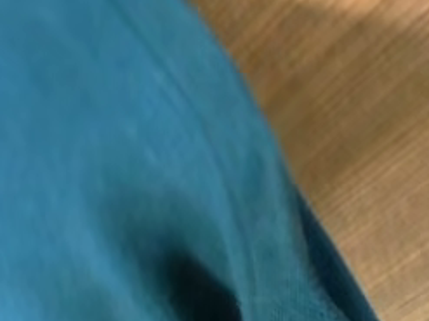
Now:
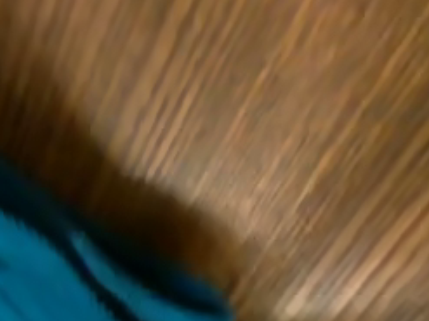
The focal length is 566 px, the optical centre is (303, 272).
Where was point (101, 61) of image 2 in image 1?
out of view
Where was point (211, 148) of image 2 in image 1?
out of view
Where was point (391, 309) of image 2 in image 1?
out of view
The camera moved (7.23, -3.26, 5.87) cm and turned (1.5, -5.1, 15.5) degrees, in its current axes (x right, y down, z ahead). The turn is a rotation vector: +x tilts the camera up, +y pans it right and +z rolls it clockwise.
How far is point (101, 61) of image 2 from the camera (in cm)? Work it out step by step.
Same point in image 1: out of view, so can't triangulate
Estimated depth ~ 9.9 cm
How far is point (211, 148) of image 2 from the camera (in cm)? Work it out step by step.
Same point in image 1: out of view, so can't triangulate
Estimated depth ~ 9.8 cm
